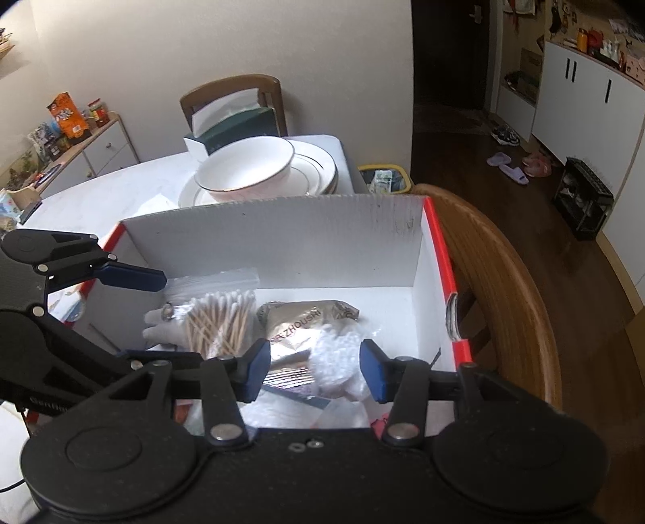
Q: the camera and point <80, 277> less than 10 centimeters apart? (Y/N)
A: N
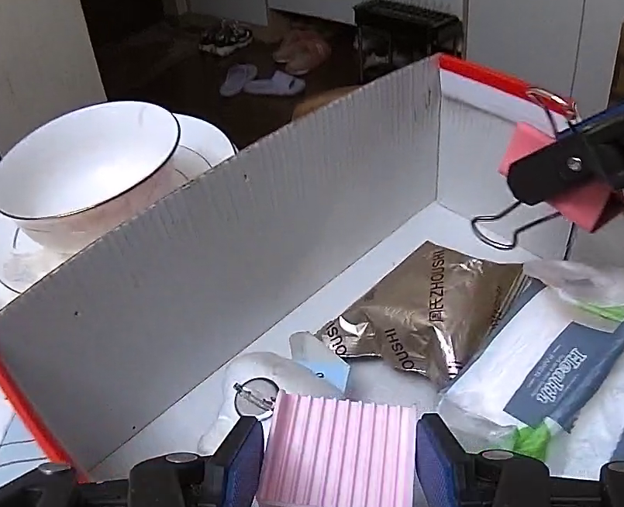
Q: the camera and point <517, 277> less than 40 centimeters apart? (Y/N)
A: Y
